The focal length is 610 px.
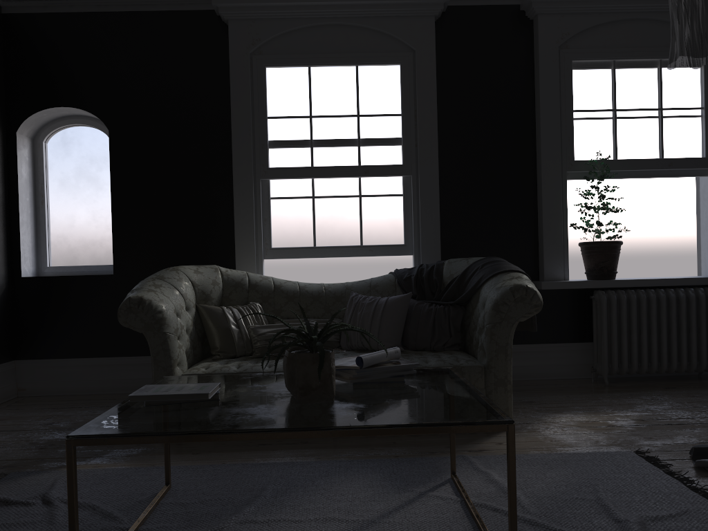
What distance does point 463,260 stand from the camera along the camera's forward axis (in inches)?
191

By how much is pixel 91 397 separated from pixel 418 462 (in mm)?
3364

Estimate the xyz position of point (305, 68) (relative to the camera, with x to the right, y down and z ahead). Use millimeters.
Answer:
(-439, -1887, 5518)

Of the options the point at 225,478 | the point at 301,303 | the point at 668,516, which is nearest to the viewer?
the point at 668,516

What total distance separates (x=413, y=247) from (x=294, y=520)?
3311 millimetres

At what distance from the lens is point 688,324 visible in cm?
543

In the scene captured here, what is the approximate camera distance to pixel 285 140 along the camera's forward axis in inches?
217

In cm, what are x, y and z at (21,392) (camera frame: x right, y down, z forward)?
(-301, 104, 554)

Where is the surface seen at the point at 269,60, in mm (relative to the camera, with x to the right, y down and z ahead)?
(-752, -1944, 5484)

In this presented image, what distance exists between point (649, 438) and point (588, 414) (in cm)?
65

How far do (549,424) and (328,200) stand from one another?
2734mm

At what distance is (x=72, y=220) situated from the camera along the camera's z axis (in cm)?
591

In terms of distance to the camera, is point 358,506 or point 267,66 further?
point 267,66

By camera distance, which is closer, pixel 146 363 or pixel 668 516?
pixel 668 516

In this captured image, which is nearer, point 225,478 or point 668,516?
point 668,516

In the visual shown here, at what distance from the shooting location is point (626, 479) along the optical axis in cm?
300

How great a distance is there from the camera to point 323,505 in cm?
277

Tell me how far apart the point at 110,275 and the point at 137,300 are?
72.4 inches

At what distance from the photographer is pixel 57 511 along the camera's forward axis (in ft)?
9.05

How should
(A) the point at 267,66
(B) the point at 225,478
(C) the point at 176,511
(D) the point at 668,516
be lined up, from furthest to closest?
(A) the point at 267,66 > (B) the point at 225,478 > (C) the point at 176,511 > (D) the point at 668,516

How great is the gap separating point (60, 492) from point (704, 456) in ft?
10.8

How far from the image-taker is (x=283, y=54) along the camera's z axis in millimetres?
5506

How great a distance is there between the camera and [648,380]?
5478 mm
